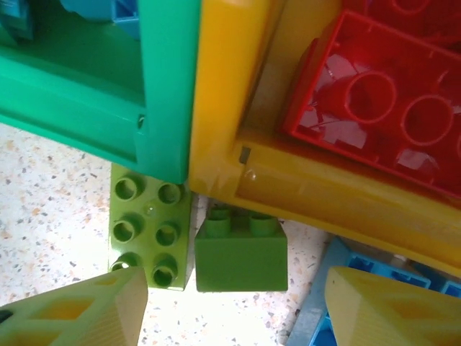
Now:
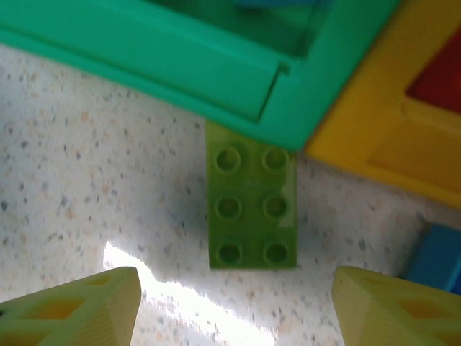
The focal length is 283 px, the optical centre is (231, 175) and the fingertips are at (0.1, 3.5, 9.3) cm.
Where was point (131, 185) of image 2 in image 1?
[59, 207]
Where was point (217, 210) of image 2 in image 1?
[113, 232]
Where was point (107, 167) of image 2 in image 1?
[36, 191]
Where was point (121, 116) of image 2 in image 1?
[44, 143]
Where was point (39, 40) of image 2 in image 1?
out of view
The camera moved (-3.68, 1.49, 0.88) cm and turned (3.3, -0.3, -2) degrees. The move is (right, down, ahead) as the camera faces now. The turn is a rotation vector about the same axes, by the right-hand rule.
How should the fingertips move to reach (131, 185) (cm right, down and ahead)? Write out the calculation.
Same point in image 1: (59, 207)
Lens distortion: small
Corrected for the turn = (59, 207) rotated by (-3.3, 0.3, 2) degrees = (58, 217)
Disparity in x = 58 − 131 = -73 px
Pixels from centre = 58 − 231 = -173 px
Depth = (focal length × move right − pixels from centre × move ahead) ÷ disparity = (283 × (-3.68) − (-173) × 0.88) ÷ (-73) = (-1041.44 − (-152.24)) ÷ (-73) = -889.2 ÷ (-73) = 12.2 cm
Right of the camera = (x − centre x) × depth ÷ focal length = (131 − 231) × 12.2 ÷ 283 = -4.3 cm
Down from the camera = (y − centre y) × depth ÷ focal length = (185 − 175) × 12.2 ÷ 283 = 0.4 cm
Offset = (right, down, depth) − fingertips = (-4.3, 0.4, 12.2) − (0.1, 3.5, 9.3) = (-4.4, -3.1, 2.9) cm
Between the fingers? no
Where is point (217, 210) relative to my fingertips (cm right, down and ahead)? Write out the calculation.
Same point in image 1: (113, 232)
Lens distortion: small
Corrected for the turn = (113, 232) rotated by (-3.3, 0.3, 2) degrees = (111, 245)
Disparity in x = 111 − 217 = -106 px
Pixels from centre = 111 − 231 = -120 px
Depth = (focal length × move right − pixels from centre × move ahead) ÷ disparity = (283 × (-3.68) − (-120) × 0.88) ÷ (-106) = (-1041.44 − (-105.6)) ÷ (-106) = -935.84 ÷ (-106) = 8.8 cm
Right of the camera = (x − centre x) × depth ÷ focal length = (217 − 231) × 8.8 ÷ 283 = -0.4 cm
Down from the camera = (y − centre y) × depth ÷ focal length = (210 − 175) × 8.8 ÷ 283 = 1.1 cm
Offset = (right, down, depth) − fingertips = (-0.4, 1.1, 8.8) − (0.1, 3.5, 9.3) = (-0.5, -2.4, -0.5) cm
Between the fingers? no
